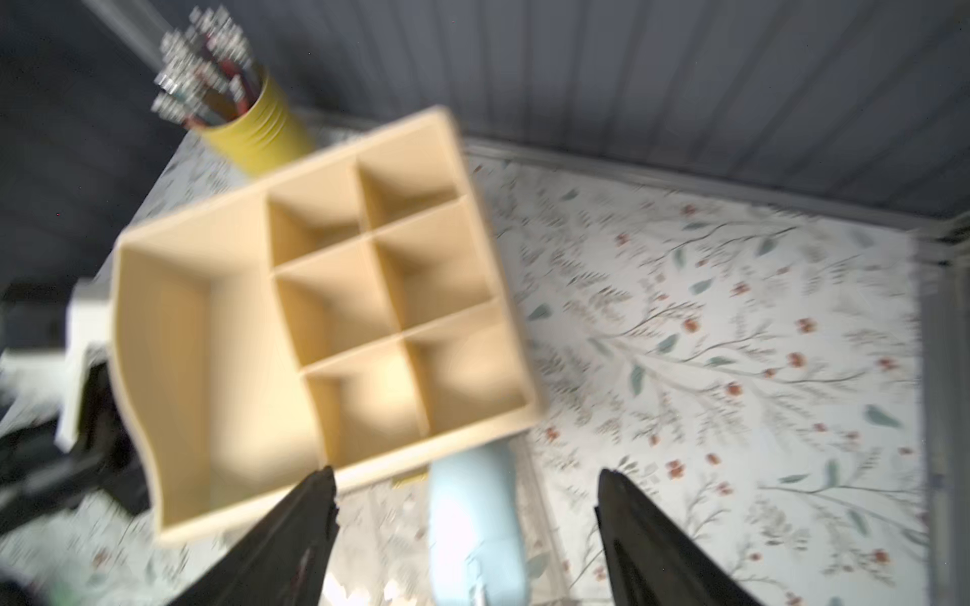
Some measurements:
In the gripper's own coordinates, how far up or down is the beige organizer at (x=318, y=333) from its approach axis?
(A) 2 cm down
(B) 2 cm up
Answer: A
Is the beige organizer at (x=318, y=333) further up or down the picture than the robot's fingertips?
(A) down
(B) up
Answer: B
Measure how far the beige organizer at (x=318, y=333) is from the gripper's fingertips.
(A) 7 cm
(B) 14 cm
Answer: B
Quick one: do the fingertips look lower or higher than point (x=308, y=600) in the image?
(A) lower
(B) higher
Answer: B
